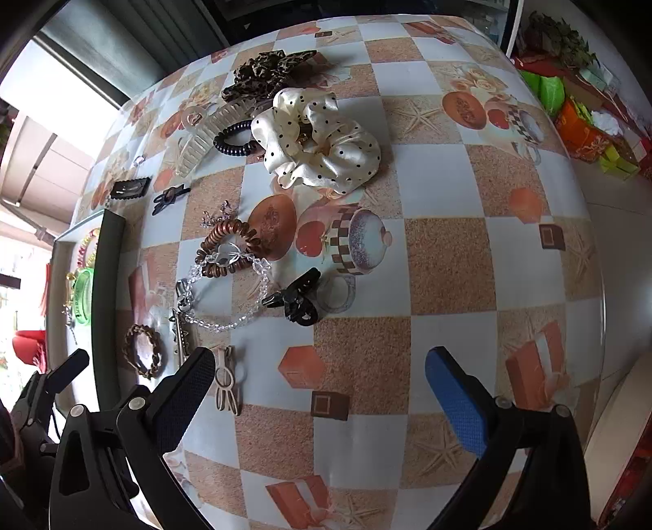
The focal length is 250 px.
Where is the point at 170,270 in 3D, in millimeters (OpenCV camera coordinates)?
(-137, -7, 201)

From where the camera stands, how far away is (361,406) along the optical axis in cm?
14.8

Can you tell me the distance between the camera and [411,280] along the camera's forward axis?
155 mm

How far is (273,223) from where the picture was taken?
0.184m

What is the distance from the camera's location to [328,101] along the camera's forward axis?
147 millimetres

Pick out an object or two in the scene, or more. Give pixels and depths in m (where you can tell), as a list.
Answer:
- clear ring (336, 294)
- pale wooden clip (227, 381): 0.170 m

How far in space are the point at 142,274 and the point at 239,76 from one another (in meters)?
0.229

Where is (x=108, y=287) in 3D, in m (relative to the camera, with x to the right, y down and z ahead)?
(-0.238, 0.010, 0.209)

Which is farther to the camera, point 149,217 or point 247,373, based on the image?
point 149,217

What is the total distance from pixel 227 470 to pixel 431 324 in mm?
202

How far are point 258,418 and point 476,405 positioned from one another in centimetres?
15.2

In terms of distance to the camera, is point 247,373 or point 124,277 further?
point 124,277

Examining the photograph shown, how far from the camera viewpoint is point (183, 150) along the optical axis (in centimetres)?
19.6

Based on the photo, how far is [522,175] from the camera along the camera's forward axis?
0.453ft

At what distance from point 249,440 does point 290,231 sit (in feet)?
0.537

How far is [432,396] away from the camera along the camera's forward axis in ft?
0.455

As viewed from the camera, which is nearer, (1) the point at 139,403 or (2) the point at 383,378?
(1) the point at 139,403

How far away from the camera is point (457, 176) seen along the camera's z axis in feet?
0.514
